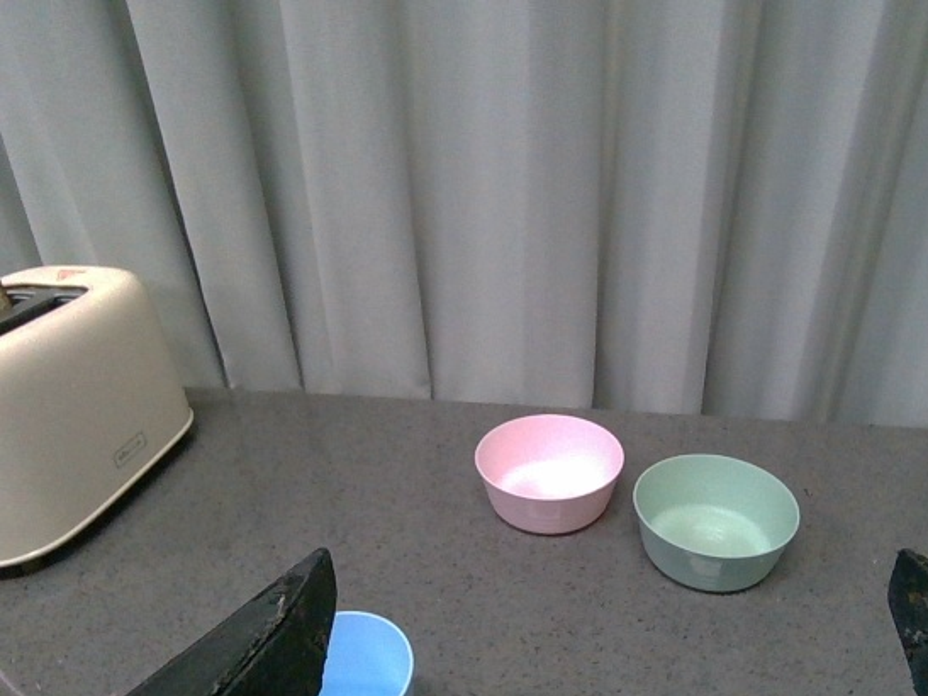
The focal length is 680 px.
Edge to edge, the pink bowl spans 4in.
